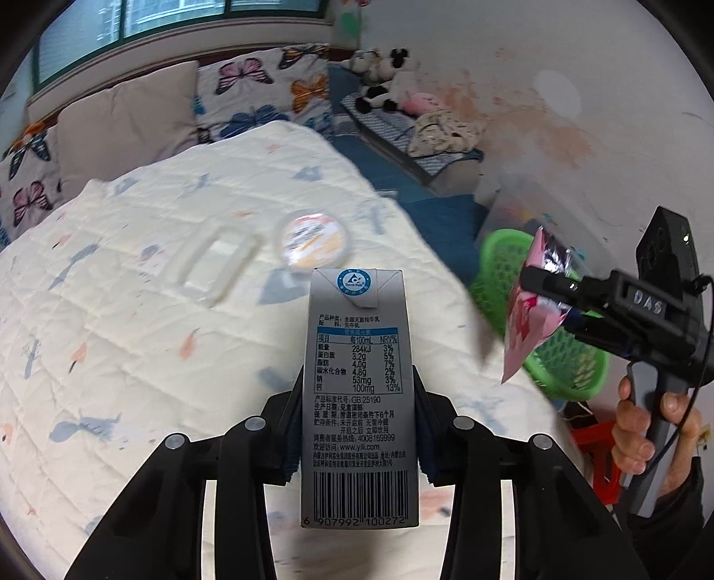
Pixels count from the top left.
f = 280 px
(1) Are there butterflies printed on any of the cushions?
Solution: Yes, there are.
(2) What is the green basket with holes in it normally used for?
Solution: It is normally used for holding or carrying household items such as laundry.
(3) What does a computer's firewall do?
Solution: Filters network traffic to block unwanted connections
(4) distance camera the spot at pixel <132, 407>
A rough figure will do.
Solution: Approx. 14 cm
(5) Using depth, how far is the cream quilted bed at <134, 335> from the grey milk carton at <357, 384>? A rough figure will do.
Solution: Approx. 20 cm
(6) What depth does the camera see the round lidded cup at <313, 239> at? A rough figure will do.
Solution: Approx. 23 cm
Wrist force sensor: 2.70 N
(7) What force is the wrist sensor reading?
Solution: 2.70 N
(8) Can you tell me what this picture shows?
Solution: A black gripper holds a carton above a pale quilted surface with cushions behind it, while a hand on the right works another gripper holding a pink packet.
